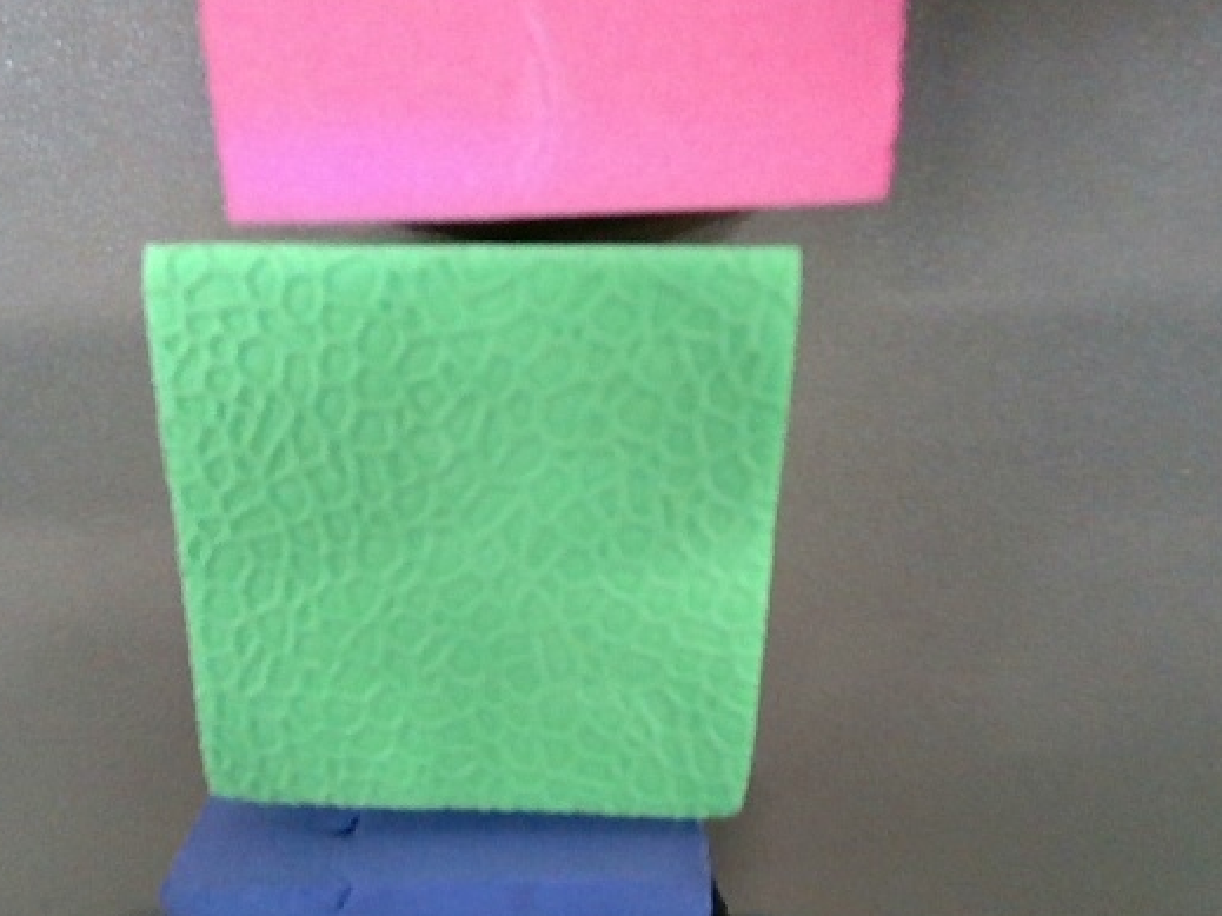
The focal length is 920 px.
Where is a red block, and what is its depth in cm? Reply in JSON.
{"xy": [549, 88], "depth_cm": 9.0}
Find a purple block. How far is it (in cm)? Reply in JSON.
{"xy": [439, 895], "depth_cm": 9.9}
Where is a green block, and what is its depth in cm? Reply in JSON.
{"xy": [476, 526], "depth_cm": 9.1}
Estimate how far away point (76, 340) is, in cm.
14.3
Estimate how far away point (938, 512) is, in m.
0.15
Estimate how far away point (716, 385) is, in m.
0.09
